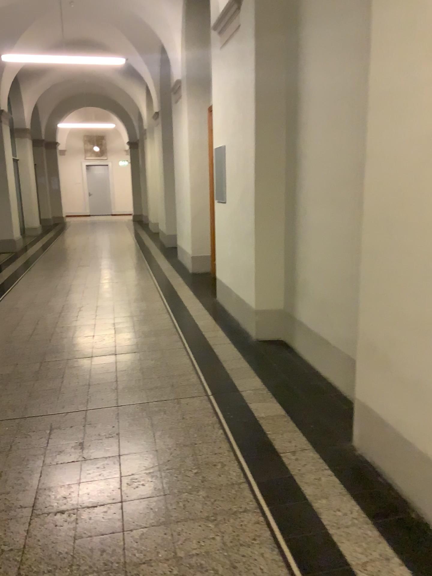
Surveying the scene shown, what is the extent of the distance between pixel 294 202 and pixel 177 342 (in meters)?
1.62

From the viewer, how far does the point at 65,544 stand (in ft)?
6.41

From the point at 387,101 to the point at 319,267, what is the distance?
1626 mm

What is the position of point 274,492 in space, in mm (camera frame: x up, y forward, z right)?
(-994, 2252, 280)

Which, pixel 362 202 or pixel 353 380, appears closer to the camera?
pixel 362 202

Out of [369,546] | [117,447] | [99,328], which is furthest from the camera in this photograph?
[99,328]

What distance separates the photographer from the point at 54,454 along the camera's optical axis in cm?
260

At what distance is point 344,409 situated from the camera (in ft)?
10.0

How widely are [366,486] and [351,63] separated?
94.2 inches

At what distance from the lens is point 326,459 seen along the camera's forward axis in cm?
251

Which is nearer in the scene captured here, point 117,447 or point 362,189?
point 362,189

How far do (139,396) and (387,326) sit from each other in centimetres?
178

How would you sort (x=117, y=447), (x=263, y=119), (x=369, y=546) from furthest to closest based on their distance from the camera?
(x=263, y=119) → (x=117, y=447) → (x=369, y=546)

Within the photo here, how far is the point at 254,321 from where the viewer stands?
177 inches

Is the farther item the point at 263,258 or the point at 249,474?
the point at 263,258

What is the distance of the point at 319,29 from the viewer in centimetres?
333

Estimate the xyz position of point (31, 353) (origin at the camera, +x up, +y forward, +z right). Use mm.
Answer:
(-625, 4172, -1601)

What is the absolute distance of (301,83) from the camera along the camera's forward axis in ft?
12.3

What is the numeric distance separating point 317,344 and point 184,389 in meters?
1.09

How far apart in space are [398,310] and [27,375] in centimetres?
282

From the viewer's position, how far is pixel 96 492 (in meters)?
2.27

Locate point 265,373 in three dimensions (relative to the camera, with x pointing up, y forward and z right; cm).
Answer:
(-70, 364, 38)

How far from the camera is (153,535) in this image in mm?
2002
